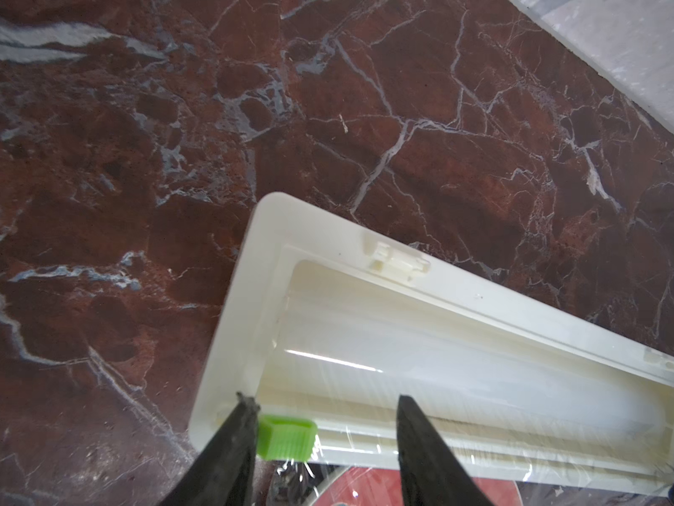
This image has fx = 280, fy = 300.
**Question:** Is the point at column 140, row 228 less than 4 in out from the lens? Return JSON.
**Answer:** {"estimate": false}

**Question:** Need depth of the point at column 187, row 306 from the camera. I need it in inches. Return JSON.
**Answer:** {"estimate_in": 6.4}

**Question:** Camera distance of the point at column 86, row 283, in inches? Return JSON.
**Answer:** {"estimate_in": 5.7}

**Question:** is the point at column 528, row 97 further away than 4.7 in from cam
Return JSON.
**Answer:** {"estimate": true}

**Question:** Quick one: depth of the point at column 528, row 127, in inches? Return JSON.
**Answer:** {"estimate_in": 10.4}

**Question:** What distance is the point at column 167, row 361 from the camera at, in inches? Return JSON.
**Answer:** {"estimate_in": 6.3}

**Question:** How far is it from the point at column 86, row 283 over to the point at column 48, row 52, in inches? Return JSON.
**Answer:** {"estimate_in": 4.4}

